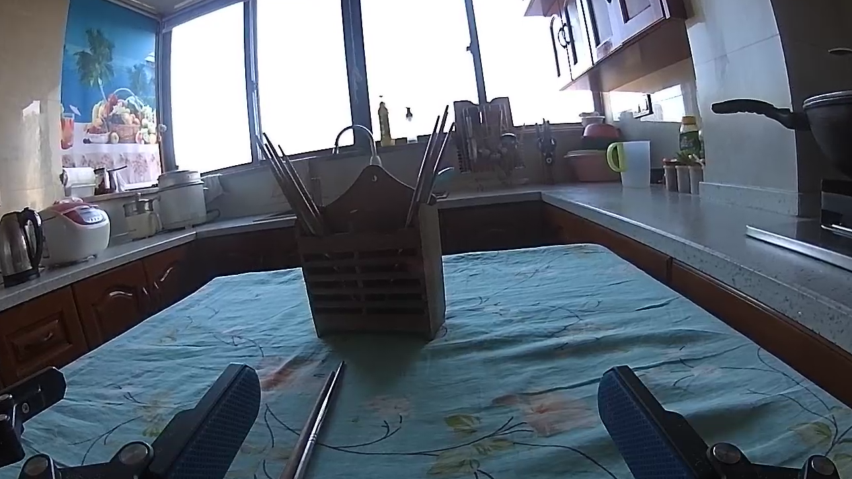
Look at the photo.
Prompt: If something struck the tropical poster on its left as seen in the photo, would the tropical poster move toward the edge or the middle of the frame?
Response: the middle

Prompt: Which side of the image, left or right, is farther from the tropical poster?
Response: right

